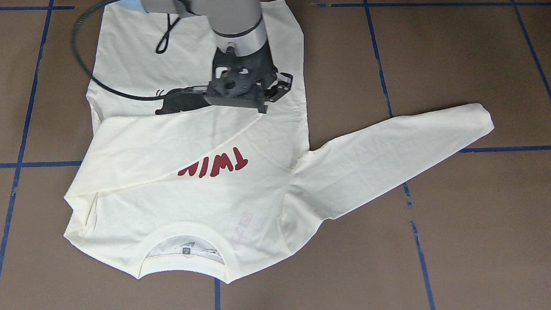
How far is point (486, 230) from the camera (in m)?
0.795
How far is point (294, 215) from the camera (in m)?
0.788
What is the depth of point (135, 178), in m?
0.804
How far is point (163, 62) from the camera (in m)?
0.920
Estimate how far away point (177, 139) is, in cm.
83.9
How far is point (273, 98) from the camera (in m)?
0.680
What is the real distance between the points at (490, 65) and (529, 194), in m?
0.315
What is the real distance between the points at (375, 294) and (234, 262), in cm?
26.8
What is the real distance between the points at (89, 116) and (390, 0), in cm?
79.7
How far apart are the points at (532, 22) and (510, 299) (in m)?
0.691
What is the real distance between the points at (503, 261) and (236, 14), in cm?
72.2
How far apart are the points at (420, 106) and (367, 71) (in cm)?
14.6
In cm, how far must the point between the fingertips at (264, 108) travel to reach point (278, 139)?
14.4
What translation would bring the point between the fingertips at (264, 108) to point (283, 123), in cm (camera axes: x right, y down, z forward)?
5.0, 3.4, 13.3
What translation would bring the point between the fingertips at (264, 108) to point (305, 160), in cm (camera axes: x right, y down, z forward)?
9.1, 10.9, 8.9
